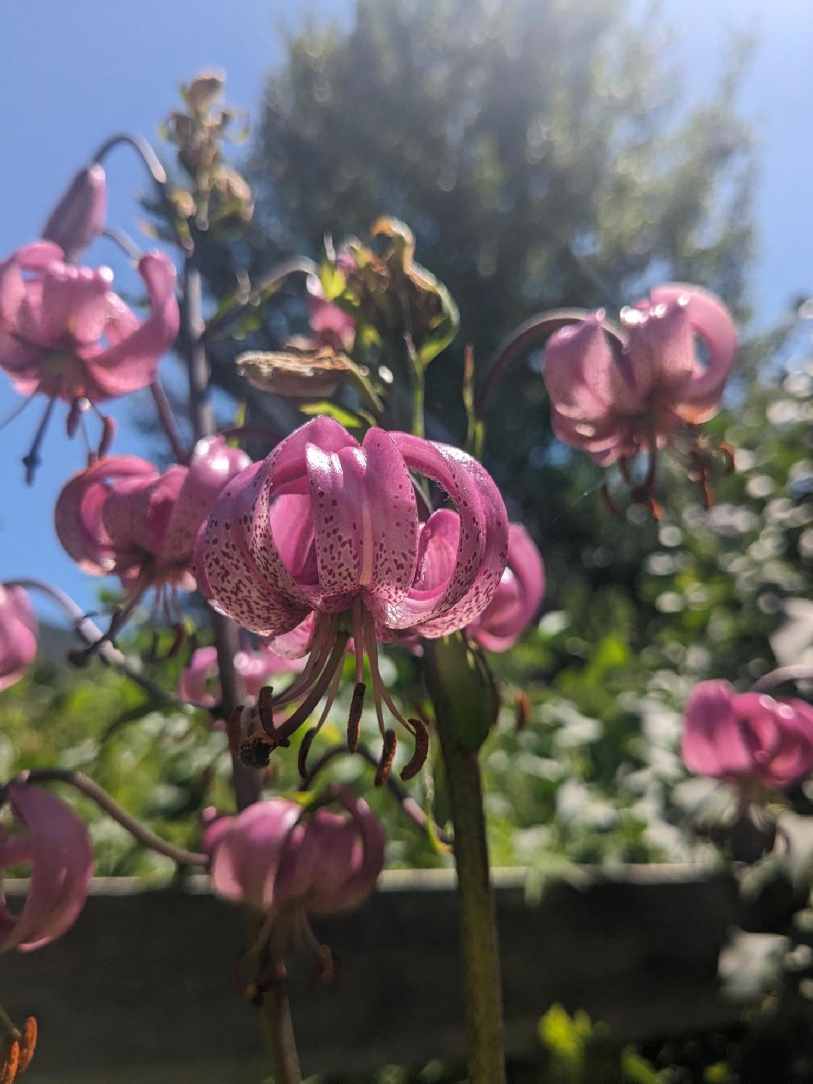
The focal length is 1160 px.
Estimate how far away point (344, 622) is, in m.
0.164
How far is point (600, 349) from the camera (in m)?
0.205
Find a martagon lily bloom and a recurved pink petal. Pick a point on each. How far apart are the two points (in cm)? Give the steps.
Martagon lily bloom: at (351, 557), depth ≈ 14.7 cm
Recurved pink petal: at (471, 539), depth ≈ 14.8 cm
Offset across the image ≈ 1.6 cm
Depth offset = 14.8 - 14.7 = 0.1 cm
Distance = √(offset across the image² + depth offset²) = √(1.6² + 0.1²) = 1.6 cm
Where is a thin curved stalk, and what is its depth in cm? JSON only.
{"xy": [115, 813], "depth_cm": 19.6}
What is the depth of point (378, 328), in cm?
19.3
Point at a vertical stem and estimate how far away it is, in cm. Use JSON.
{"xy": [202, 430], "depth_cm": 22.2}
